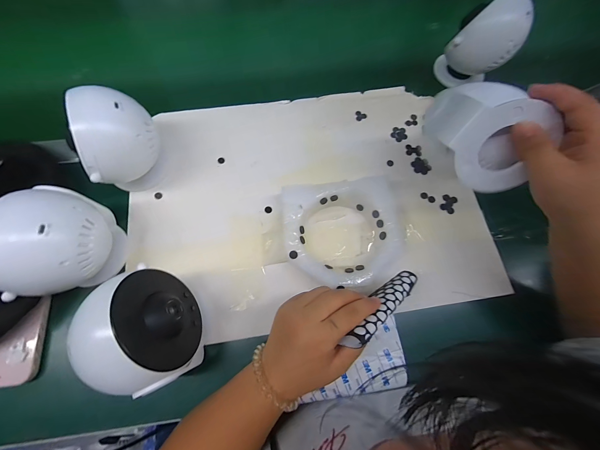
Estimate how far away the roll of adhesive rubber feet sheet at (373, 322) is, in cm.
25.1
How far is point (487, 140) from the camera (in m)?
0.216
